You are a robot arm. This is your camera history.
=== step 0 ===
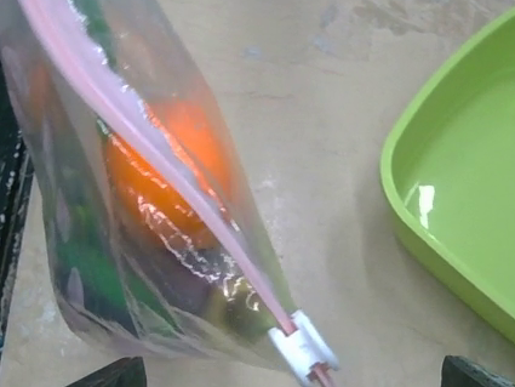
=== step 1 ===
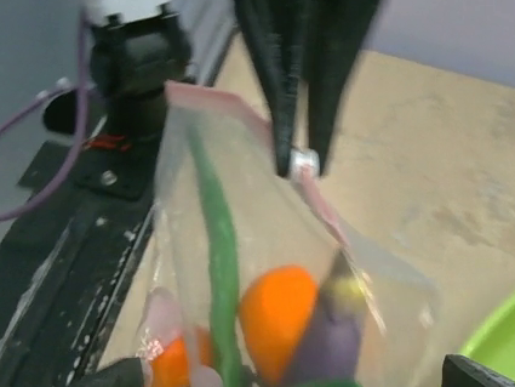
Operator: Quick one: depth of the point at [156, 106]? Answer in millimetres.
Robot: About 556 mm
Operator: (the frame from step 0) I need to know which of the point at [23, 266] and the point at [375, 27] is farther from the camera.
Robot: The point at [375, 27]
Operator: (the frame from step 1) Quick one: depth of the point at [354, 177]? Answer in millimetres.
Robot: About 605 mm
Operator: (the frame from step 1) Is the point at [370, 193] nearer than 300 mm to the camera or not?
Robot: Nope
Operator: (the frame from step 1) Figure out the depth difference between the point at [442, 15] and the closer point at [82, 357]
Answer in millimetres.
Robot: About 291 mm
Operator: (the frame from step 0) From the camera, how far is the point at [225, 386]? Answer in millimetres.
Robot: About 374 mm
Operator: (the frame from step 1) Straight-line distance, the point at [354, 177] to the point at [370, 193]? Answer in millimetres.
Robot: About 27 mm
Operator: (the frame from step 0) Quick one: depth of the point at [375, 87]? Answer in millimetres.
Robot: About 501 mm
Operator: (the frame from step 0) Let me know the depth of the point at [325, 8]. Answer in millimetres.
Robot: About 546 mm
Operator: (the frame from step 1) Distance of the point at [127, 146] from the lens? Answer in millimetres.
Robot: About 579 mm
